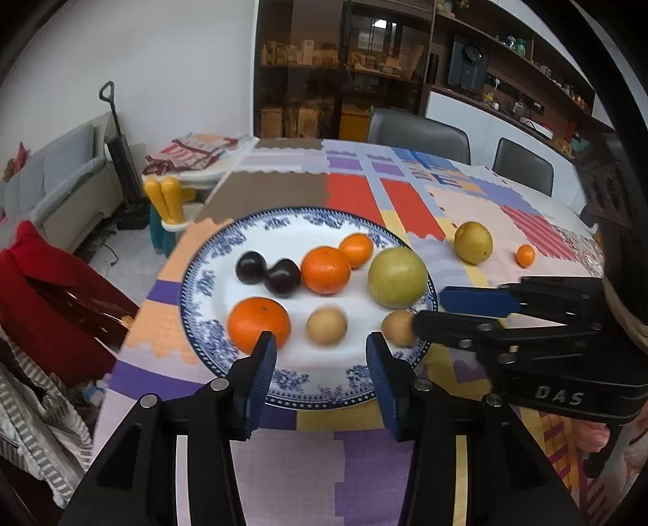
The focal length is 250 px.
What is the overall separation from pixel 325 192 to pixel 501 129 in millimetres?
1291

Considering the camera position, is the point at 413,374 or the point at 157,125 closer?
the point at 413,374

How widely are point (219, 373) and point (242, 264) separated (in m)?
0.09

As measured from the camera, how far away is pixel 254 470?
0.352 ft

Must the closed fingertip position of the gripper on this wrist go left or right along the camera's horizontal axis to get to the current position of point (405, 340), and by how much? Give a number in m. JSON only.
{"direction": "right", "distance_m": 0.057}

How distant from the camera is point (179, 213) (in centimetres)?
103.2

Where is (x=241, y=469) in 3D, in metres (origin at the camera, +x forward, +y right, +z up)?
(0.106, -0.046, -0.113)

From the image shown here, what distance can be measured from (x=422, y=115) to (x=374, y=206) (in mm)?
1008

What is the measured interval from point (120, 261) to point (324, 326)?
163.8 centimetres

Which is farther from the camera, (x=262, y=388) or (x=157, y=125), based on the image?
(x=157, y=125)

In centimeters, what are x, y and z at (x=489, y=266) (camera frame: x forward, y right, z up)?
(26.0, 21.0, 1.2)

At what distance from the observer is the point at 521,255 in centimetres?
26.0

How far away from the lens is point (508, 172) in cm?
74.4

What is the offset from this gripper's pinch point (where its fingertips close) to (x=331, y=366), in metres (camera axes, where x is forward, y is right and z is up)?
(0.023, 0.007, -0.024)

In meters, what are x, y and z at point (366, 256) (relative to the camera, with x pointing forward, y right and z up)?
(0.218, 0.040, 0.017)

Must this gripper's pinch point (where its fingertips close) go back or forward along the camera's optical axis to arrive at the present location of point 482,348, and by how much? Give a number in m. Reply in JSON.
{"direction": "back", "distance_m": 0.045}

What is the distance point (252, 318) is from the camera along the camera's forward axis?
14.2cm

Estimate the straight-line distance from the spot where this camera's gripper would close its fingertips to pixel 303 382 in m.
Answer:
0.03

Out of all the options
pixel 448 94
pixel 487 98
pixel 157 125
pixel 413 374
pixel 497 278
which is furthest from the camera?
pixel 157 125

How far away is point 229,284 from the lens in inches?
7.87

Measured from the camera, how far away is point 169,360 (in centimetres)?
14.7

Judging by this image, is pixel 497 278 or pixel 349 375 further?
pixel 497 278

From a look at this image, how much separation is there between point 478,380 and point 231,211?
319mm

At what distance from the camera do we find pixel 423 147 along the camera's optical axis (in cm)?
63.1

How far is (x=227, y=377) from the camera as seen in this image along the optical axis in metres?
0.08

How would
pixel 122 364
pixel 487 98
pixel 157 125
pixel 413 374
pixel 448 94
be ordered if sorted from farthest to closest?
pixel 157 125, pixel 487 98, pixel 448 94, pixel 122 364, pixel 413 374

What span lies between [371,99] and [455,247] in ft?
3.97
